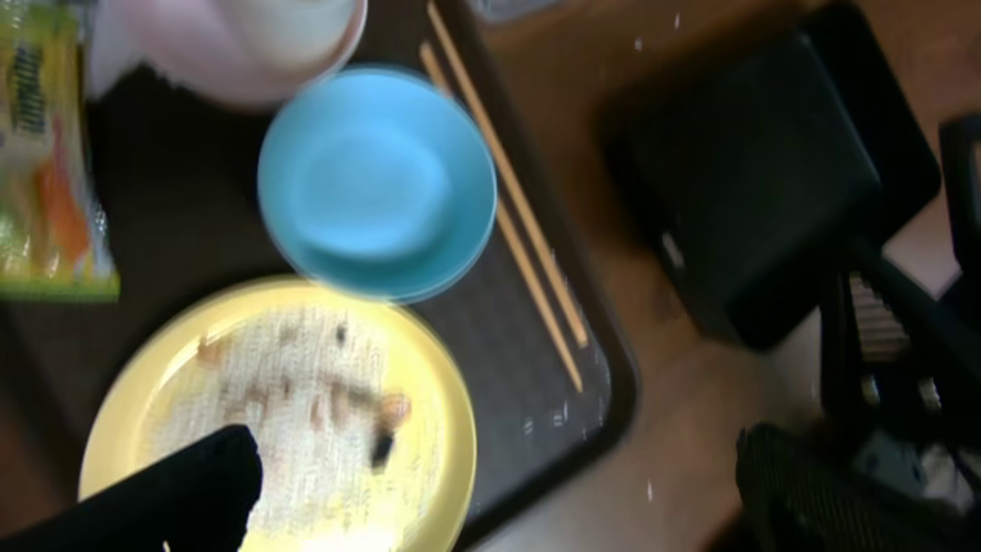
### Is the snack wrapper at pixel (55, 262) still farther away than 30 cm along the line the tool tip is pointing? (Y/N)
N

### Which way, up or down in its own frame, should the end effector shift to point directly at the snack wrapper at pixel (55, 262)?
down

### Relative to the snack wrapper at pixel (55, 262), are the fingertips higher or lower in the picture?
lower

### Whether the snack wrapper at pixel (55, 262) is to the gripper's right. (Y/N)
N

